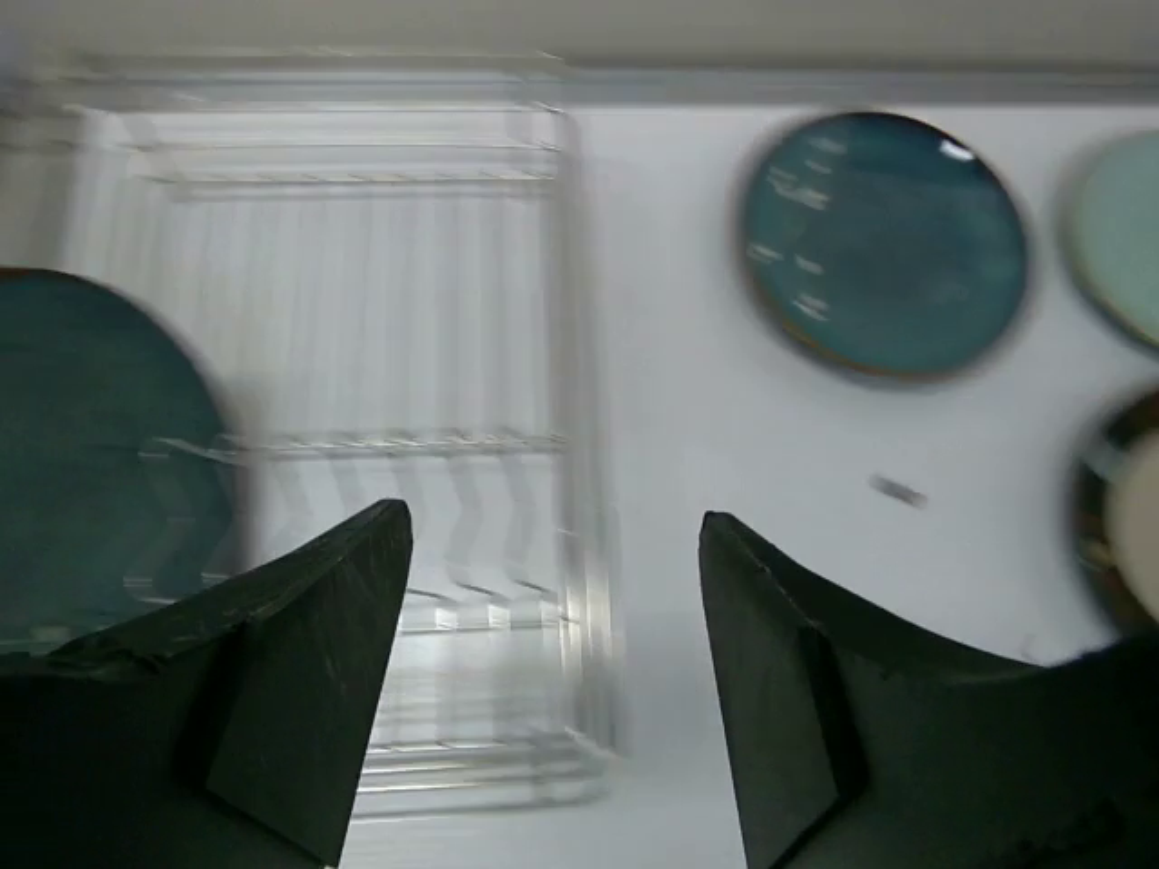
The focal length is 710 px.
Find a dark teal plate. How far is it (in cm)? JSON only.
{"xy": [888, 257], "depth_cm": 49.8}
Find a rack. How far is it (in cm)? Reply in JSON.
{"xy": [348, 225], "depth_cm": 48.2}
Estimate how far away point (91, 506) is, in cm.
35.5
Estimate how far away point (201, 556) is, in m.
0.393
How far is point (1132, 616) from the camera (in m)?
0.430
